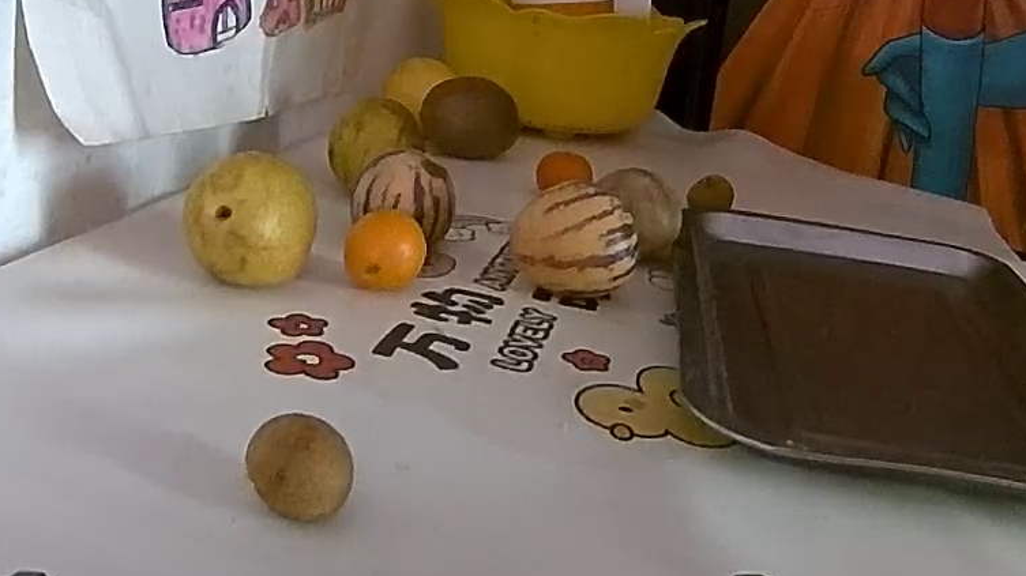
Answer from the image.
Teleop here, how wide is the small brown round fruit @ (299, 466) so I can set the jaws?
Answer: About 2.7 cm.
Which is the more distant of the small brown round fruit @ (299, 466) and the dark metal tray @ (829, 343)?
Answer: The dark metal tray.
